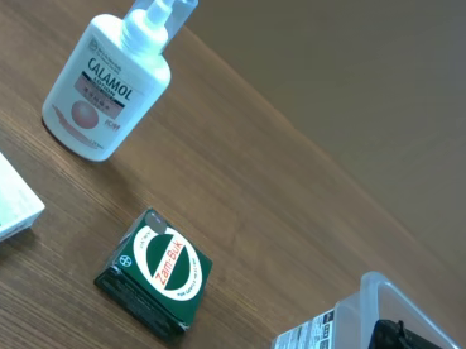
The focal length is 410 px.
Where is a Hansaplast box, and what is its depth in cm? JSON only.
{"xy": [154, 276], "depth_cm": 25.2}
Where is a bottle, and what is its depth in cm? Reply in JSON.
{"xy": [113, 81], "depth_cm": 26.0}
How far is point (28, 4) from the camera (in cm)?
38.1
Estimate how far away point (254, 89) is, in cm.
60.5
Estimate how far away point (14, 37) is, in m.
0.342
